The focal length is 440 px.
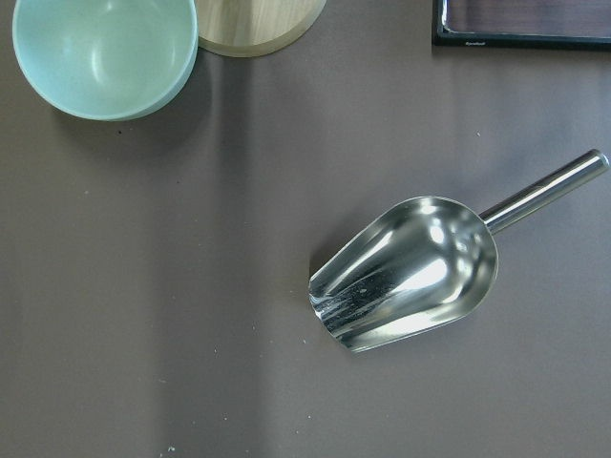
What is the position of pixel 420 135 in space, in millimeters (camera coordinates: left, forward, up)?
(-94, 367, 76)

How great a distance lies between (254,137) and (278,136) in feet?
0.066

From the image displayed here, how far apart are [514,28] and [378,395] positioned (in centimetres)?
31.9

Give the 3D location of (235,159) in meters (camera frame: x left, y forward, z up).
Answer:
(0.060, 0.370, 0.057)

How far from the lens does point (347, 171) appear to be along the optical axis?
368 millimetres

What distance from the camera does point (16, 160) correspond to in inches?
14.73

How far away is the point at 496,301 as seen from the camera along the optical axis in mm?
364

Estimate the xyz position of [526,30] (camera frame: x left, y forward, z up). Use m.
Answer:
(-0.177, 0.355, 0.160)

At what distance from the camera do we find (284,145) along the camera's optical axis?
1.211 ft

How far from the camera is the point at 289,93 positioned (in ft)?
1.212

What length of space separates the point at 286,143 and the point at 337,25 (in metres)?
0.108

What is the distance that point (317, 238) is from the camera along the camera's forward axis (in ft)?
1.211

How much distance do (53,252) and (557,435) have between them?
446 millimetres

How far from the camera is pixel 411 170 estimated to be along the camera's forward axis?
367 mm

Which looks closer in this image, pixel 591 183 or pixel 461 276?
pixel 461 276

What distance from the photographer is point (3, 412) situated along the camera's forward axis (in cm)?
37.3

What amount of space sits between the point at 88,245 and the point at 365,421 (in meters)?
0.274

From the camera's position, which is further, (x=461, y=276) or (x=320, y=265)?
(x=320, y=265)

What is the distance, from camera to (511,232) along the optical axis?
364 mm

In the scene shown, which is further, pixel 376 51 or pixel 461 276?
pixel 376 51

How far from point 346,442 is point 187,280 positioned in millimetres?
189
